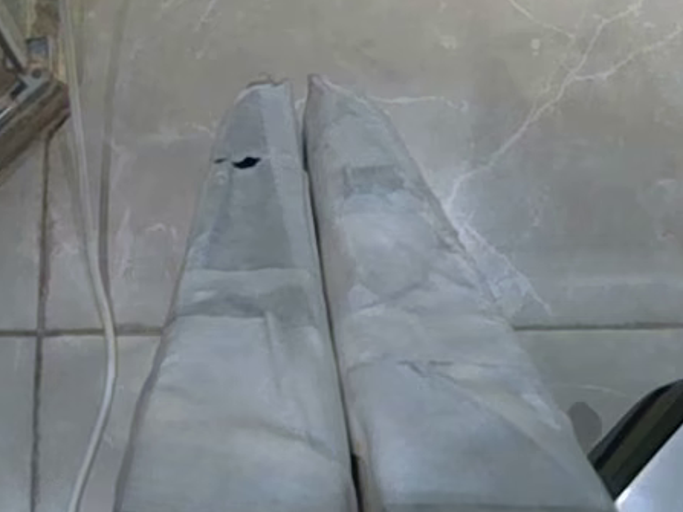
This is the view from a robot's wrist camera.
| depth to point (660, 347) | 0.72 metres |
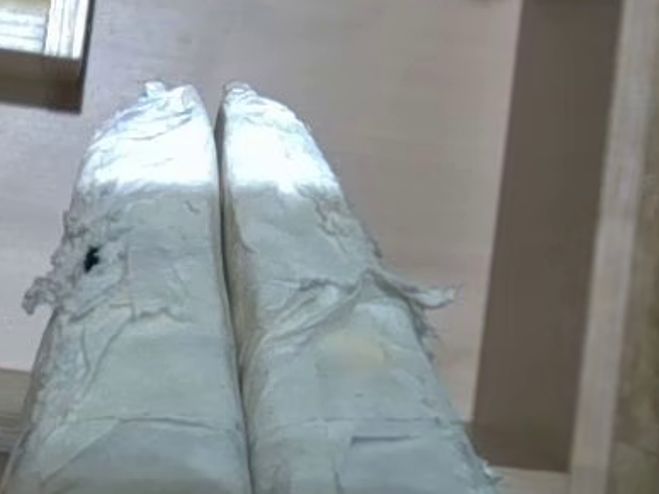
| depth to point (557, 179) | 0.59 metres |
